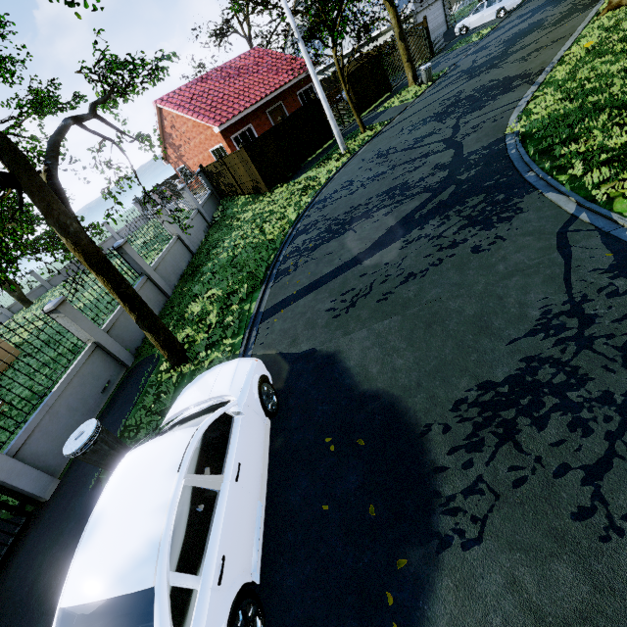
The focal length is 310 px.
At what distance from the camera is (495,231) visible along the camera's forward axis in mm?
5988

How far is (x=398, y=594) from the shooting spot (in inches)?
114

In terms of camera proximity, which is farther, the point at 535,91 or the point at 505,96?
the point at 505,96

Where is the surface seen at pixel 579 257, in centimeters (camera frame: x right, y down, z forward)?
(396, -84, 466)

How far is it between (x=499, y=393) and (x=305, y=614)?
3143 millimetres

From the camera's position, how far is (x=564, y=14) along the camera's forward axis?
15.6 meters

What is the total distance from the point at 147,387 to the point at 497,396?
7.54 meters

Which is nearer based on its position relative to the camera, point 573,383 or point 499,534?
point 499,534

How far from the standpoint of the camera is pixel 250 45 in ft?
105

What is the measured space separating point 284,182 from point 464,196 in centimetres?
1197

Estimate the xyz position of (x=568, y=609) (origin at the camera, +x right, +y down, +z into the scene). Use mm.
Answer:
(1929, 2240, 2369)

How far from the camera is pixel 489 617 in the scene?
252 centimetres

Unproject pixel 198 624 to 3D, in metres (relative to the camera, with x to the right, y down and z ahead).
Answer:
(-0.95, 2.58, 2.60)

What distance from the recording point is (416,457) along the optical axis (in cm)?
368

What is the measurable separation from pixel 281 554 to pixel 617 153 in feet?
28.2

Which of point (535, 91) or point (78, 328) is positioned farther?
point (535, 91)

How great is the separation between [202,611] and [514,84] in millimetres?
16367

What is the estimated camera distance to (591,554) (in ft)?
8.25

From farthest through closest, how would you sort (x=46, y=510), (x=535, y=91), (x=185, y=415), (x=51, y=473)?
(x=535, y=91)
(x=51, y=473)
(x=46, y=510)
(x=185, y=415)

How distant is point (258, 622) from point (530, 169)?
9149mm

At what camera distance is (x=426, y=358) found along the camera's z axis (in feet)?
15.1

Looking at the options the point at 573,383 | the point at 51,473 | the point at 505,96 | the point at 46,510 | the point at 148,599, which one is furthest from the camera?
the point at 505,96

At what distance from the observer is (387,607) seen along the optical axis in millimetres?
2854
